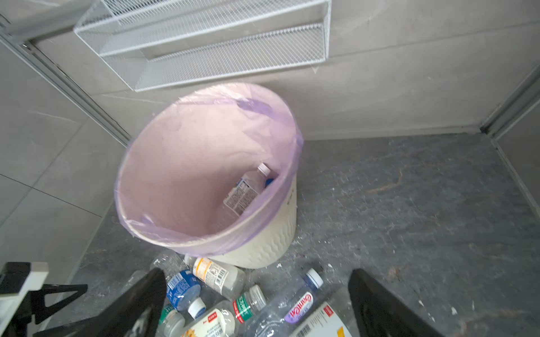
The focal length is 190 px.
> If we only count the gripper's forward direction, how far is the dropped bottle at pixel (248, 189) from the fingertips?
12.4 in.
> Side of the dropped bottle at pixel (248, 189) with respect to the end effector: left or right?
Left.
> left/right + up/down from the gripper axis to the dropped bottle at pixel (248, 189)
0.7 in left, 6.1 in down.
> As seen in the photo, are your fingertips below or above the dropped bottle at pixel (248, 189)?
Below.
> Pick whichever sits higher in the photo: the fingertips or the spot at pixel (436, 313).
The fingertips.
